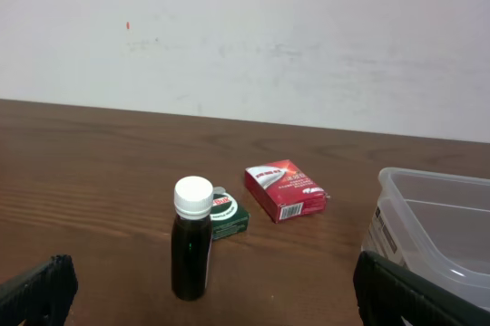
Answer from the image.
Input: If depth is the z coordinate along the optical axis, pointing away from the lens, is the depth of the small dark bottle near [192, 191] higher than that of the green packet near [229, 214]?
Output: No.
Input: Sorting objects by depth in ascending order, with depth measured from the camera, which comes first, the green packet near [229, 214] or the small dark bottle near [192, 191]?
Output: The small dark bottle.
